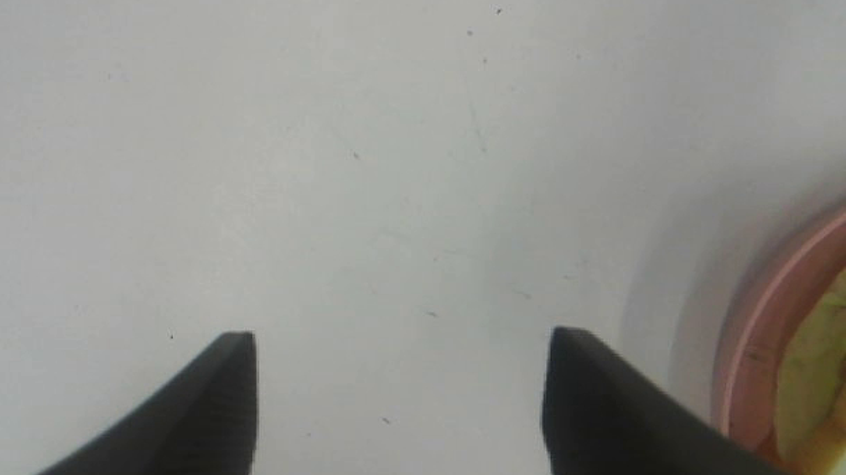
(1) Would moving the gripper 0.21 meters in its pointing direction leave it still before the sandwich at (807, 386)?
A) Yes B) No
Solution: B) No
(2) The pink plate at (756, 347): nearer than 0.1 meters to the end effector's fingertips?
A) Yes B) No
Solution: B) No
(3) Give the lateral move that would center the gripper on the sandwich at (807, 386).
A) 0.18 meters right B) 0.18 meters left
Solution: A) 0.18 meters right
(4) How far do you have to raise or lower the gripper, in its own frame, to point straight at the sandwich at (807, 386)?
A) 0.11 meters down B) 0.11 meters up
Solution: A) 0.11 meters down
